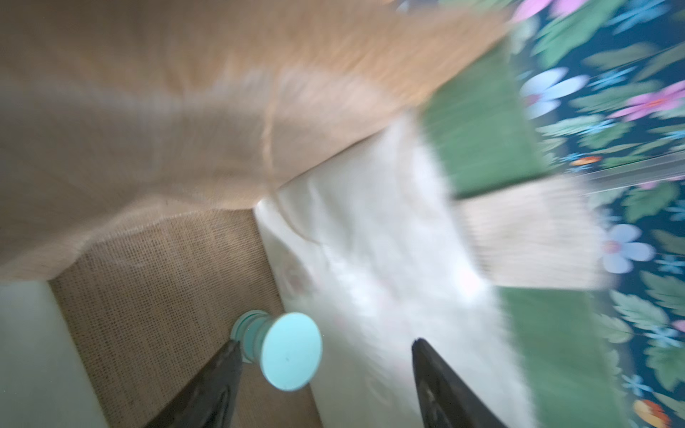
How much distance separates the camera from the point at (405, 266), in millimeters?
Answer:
Estimated at 129mm.
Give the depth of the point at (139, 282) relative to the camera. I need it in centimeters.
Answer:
About 19.5cm.
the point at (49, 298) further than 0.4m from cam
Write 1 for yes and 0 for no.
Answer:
0
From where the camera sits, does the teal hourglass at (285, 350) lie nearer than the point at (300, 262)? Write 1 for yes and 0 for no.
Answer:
1
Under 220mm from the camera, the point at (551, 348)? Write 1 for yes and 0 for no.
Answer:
1
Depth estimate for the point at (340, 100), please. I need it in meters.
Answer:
Somewhere near 0.070m.
